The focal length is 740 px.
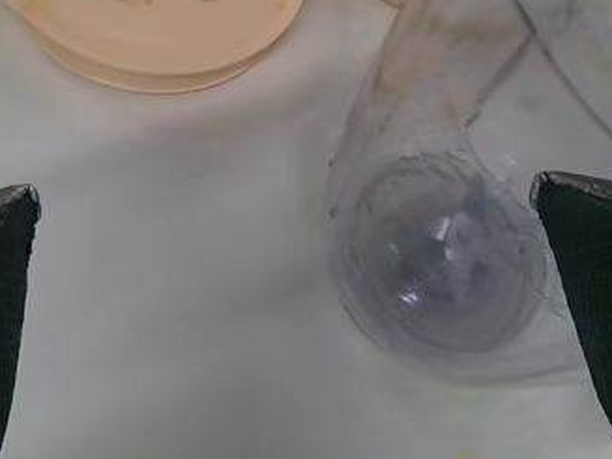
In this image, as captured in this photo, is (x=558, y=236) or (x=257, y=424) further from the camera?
(x=257, y=424)

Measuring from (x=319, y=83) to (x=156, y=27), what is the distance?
2.88 inches

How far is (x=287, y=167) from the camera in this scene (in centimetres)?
28.7

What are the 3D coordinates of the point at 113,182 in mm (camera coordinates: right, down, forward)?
(-70, -17, 262)

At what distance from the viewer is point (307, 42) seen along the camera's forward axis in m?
0.31

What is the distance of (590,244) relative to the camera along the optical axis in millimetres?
94

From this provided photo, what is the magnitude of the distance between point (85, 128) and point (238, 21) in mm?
75

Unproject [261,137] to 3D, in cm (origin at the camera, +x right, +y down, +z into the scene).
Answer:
(-1.8, -3.6, 28.9)

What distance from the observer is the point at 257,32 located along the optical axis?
29.1 centimetres

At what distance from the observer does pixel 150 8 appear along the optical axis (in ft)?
0.89

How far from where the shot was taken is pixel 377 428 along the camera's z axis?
10.22 inches

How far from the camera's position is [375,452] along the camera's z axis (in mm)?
256

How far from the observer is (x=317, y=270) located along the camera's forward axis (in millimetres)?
274

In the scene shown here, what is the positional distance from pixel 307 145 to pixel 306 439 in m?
0.11

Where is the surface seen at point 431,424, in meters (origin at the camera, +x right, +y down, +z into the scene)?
(0.043, 0.067, 0.266)

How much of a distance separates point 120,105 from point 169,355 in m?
0.10

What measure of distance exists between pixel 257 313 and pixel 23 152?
102 millimetres

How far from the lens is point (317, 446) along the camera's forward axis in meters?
0.25

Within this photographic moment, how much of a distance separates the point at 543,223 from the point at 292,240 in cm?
17.6
